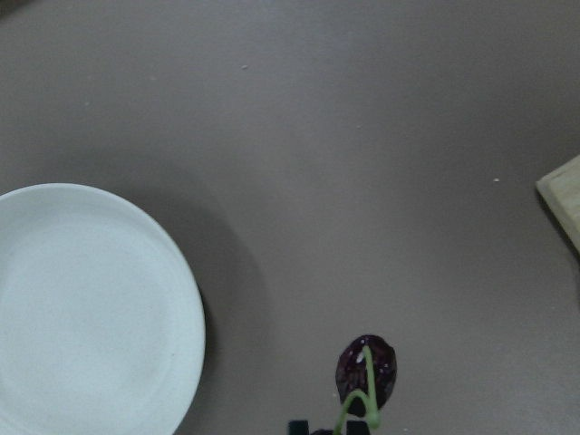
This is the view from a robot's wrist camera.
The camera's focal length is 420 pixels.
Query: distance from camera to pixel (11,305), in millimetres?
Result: It's 296mm away.
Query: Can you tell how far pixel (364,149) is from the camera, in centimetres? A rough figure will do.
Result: About 29cm.
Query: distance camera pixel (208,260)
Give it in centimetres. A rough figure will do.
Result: Maybe 30cm.
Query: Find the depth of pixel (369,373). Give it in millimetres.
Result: I'd say 168mm.
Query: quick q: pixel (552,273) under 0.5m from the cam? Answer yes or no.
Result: Yes.
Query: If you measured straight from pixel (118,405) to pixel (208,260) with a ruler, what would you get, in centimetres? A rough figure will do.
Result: approx 12cm
